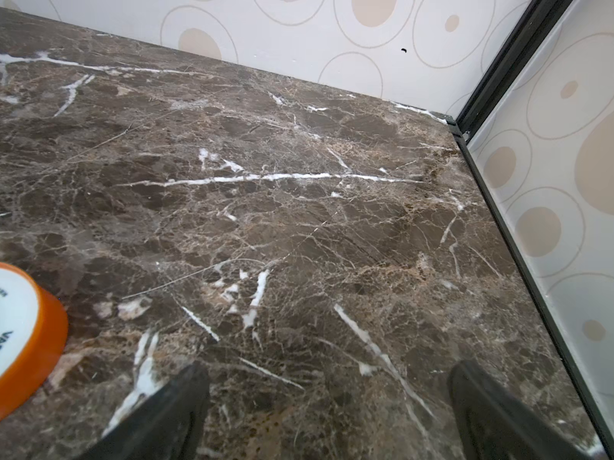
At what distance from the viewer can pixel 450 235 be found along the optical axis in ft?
0.779

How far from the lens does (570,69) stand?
0.899ft

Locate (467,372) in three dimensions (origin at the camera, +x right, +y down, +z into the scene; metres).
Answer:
(0.054, 0.044, 0.082)

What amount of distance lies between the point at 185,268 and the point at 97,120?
0.556ft

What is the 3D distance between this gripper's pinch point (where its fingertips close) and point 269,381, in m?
0.070

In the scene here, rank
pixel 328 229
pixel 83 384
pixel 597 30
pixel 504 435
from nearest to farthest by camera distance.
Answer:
1. pixel 504 435
2. pixel 83 384
3. pixel 328 229
4. pixel 597 30

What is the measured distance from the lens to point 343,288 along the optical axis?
190 millimetres

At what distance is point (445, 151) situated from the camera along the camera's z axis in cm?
31.8

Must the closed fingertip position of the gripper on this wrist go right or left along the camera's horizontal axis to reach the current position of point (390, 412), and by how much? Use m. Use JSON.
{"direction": "right", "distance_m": 0.040}

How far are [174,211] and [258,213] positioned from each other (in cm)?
6.2

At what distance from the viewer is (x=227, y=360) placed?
6.06 inches

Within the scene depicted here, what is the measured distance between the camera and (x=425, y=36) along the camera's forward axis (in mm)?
347

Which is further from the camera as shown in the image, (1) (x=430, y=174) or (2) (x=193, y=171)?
(1) (x=430, y=174)

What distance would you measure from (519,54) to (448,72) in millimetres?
91

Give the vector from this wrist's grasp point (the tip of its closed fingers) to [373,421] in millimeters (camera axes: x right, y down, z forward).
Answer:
(29, 52, 51)

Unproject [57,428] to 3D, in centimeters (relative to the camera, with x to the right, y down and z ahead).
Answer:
(-11.4, 8.5, 13.0)

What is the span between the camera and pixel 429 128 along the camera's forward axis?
345 millimetres

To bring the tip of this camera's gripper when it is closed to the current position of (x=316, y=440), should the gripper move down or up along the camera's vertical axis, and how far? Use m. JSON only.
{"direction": "down", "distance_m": 0.055}

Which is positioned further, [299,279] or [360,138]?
[360,138]

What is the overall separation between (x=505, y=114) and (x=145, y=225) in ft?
1.540

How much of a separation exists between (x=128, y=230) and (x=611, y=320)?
16.22 inches

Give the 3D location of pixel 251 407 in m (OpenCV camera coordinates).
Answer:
(-0.029, 0.089, 0.143)

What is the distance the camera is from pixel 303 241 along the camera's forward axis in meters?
0.208

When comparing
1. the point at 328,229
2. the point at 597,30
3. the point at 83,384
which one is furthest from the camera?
the point at 597,30

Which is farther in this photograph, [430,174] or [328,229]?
[430,174]

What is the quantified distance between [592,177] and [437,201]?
0.527 ft

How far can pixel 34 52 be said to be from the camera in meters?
0.287
